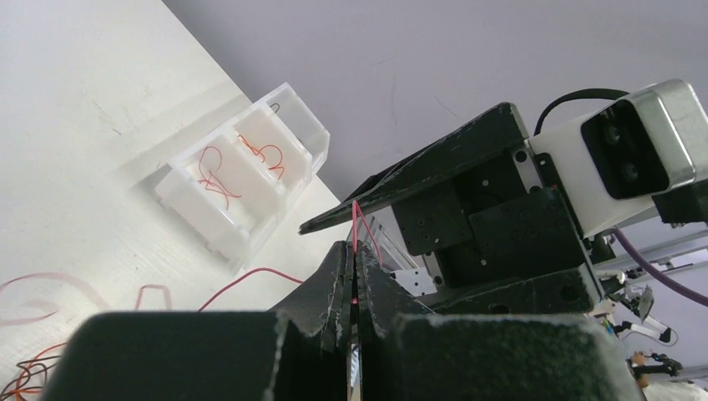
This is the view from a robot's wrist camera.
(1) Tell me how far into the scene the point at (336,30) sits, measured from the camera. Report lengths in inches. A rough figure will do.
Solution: 27 inches
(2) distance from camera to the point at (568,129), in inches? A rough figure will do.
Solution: 7 inches
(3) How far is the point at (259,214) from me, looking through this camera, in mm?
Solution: 602 millimeters
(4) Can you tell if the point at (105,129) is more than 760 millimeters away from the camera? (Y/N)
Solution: N
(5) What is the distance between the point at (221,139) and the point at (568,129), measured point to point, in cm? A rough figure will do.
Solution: 49 centimeters
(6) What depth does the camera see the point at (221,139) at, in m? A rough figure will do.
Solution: 0.55 meters
